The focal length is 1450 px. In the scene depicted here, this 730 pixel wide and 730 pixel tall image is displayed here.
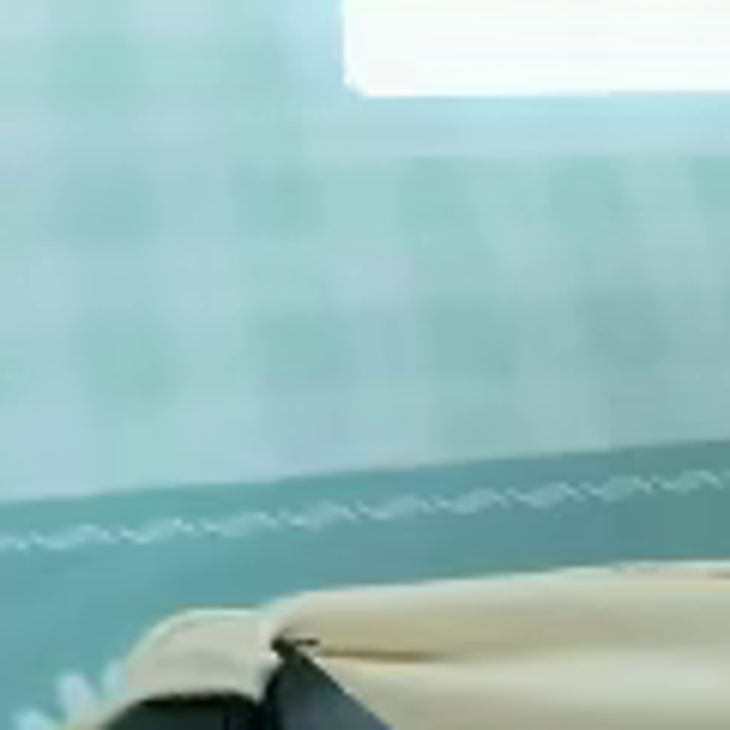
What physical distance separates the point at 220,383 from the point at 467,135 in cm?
18.8

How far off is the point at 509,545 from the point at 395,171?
7.56 inches

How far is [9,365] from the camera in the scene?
609mm

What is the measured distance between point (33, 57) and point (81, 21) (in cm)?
3.2

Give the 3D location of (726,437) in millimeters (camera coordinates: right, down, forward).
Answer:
(166, 34, 679)

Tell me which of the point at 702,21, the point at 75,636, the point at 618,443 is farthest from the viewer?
the point at 702,21

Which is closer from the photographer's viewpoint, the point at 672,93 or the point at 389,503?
the point at 389,503

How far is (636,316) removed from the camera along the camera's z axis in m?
0.697

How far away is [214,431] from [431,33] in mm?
252

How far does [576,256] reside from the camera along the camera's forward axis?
2.310 feet

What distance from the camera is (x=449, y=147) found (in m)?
0.716

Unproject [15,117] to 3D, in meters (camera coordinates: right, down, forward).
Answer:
(-0.161, -0.114, 0.668)

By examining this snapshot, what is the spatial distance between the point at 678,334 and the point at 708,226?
0.066m

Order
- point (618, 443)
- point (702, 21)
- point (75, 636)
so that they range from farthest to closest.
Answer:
1. point (702, 21)
2. point (618, 443)
3. point (75, 636)

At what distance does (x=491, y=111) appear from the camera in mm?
731

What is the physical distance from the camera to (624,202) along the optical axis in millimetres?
725

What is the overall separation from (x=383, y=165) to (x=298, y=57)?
0.233ft

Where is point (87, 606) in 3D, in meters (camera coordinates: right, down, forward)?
(-0.110, 0.096, 0.567)

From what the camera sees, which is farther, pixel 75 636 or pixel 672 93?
pixel 672 93

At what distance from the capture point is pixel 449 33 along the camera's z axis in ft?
2.452

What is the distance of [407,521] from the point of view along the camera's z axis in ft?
2.037

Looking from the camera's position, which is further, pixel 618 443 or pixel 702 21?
pixel 702 21

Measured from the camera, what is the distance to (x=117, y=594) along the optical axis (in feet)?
1.881
